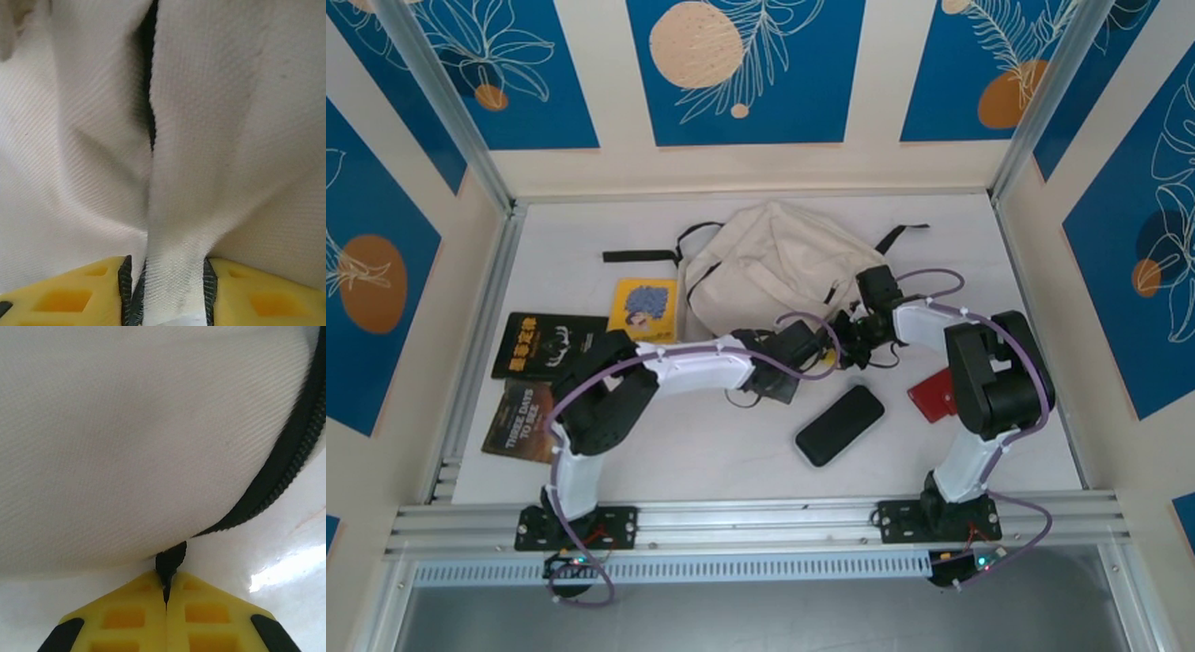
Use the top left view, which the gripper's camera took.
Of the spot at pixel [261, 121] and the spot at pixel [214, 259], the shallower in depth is the spot at pixel [261, 121].
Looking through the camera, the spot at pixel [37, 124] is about 8.9cm away.
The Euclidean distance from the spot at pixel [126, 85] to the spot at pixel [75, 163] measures 2.7cm.
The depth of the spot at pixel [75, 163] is 7.8cm.
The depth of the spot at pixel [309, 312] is 6.1cm.
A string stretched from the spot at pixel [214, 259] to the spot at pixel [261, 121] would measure 4.7cm.
